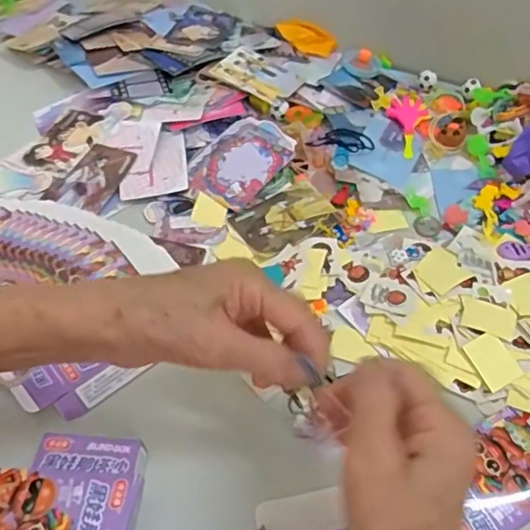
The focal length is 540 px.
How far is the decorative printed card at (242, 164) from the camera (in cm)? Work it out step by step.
Opposite edges: (275, 123), (207, 194)
Physical size: about 9.5 cm
Apparent size = sqrt((275 - 207)^2 + (194 - 123)^2) = 98 px
Distance from the camera = focal length * physical size / apparent size = 540 * 9.5 / 98 = 52.3 cm
